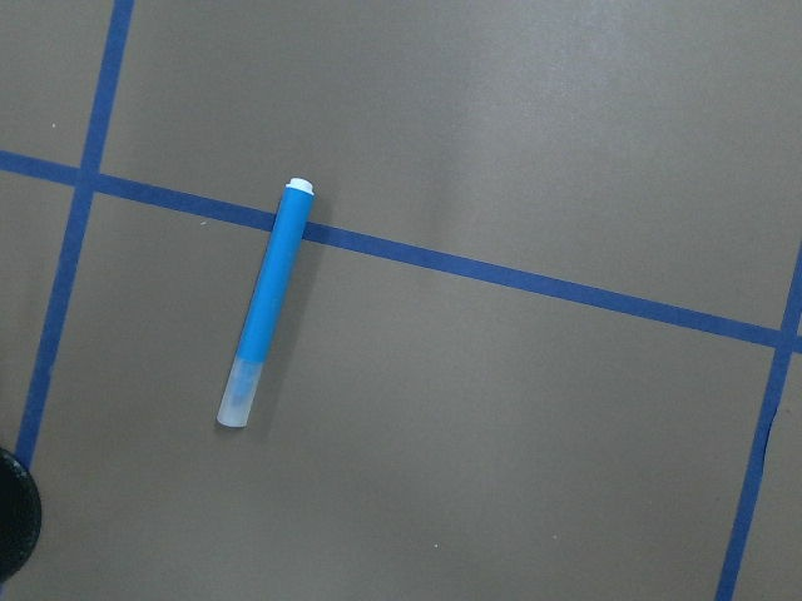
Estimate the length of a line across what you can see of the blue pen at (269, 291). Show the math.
Physical span ≈ 13.5 cm
Edge pixels: (229, 426), (303, 179)
Span in the image = √((303 − 229)² + (426 − 179)²) = 258 px
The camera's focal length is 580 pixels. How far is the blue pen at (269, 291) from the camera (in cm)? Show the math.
Depth = focal length × physical span ÷ span in the image = 580 × 13.5 ÷ 258 = 30.3 cm
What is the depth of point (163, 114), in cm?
30.7
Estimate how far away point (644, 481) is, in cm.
32.3
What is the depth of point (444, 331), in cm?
31.6
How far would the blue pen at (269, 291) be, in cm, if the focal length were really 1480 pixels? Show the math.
Depth = focal length × physical span ÷ span in the image = 1480 × 13.5 ÷ 258 = 77.4 cm
